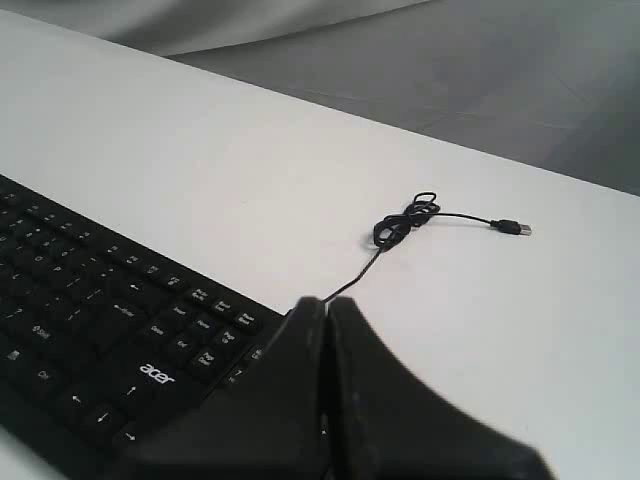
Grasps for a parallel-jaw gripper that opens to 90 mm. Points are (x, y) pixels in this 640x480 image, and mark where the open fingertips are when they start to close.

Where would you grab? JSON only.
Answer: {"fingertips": [[387, 200], [441, 239]]}

